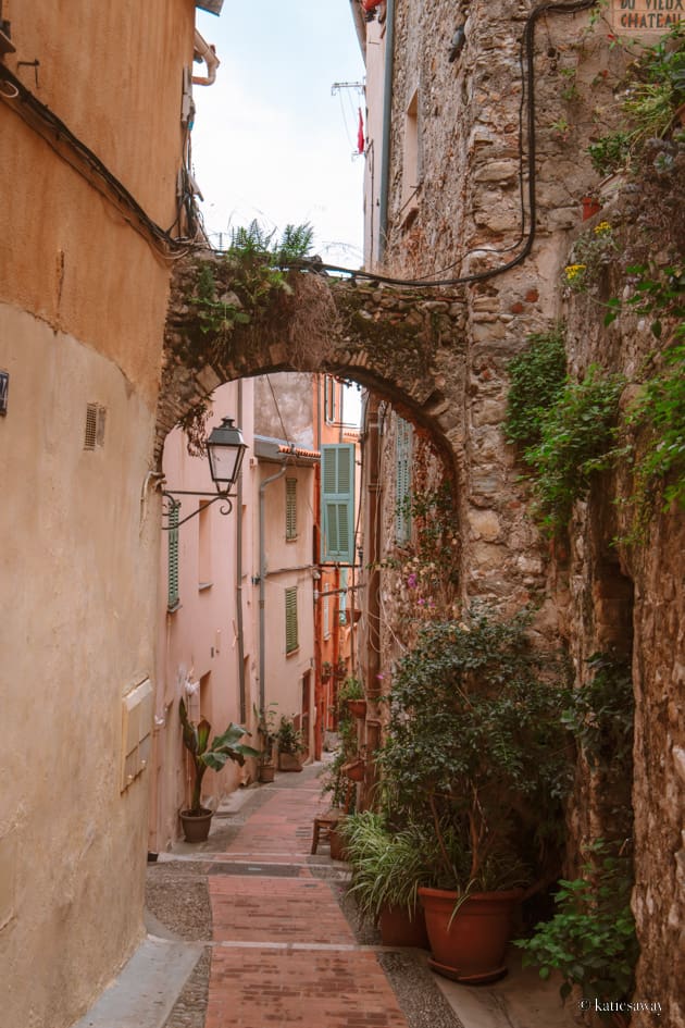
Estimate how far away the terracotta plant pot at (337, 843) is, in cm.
968.8
